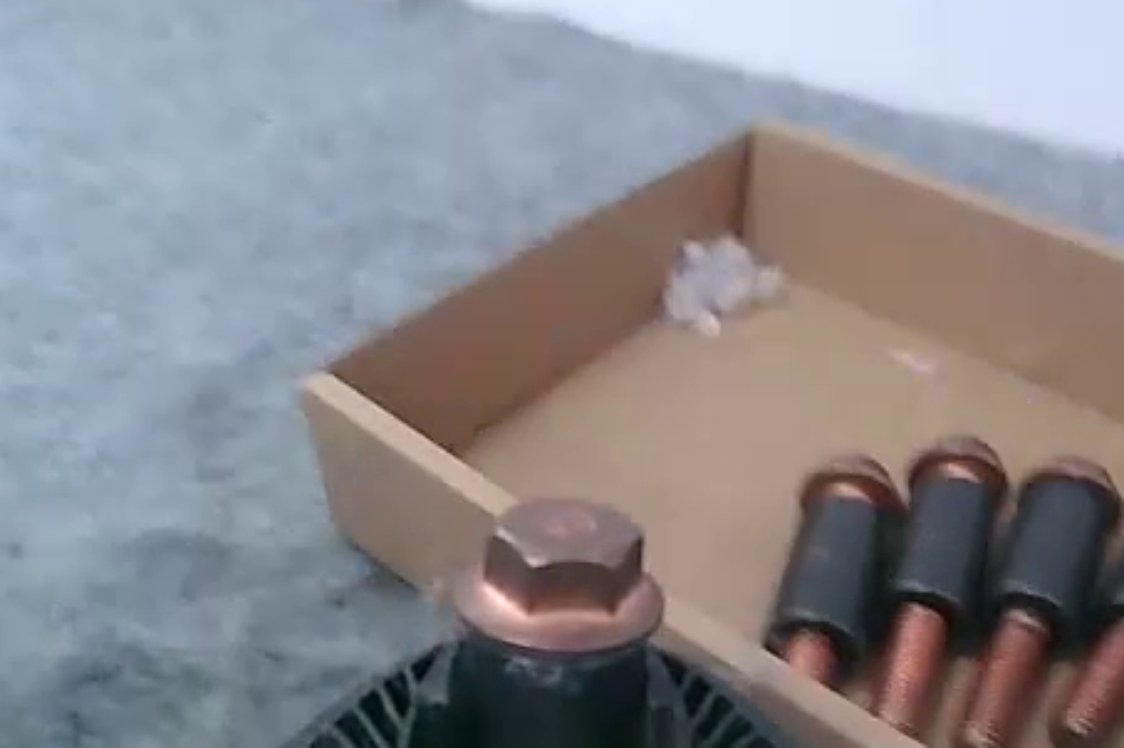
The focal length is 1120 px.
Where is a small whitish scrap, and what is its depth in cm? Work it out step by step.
Position in the image: (721, 281)
Endpoints: (673, 265), (751, 304)
Apparent size = √((751 − 673)² + (304 − 265)²) = 87 px
Real size ≈ 2.4 cm
Distance from the camera = focal length × real size / apparent size = 1120 × 2.4 / 87 = 30.9 cm
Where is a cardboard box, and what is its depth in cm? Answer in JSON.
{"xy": [942, 313], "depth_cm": 30.0}
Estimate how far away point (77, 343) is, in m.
0.30
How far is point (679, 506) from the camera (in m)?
0.26
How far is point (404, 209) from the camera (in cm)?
36.5
